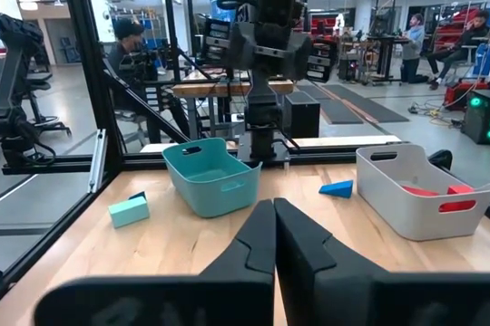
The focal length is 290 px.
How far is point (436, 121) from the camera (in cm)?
358.8
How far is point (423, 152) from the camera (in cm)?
56.8
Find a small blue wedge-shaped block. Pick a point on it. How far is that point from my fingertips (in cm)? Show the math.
Where the fingertips would meet: at (276, 210), depth ≈ 10.9 cm
Small blue wedge-shaped block: at (338, 189), depth ≈ 56.2 cm
Forward = object depth − fingertip depth = 56.2 − 10.9 = 45.3 cm
Right of the fingertips ≈ 16.3 cm
Down from the fingertips ≈ 3.7 cm
Straight-line distance = √(forward² + right² + down²) = √(45.3² + 16.3² + 3.7²) = 48.3 cm
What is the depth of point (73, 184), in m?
2.52
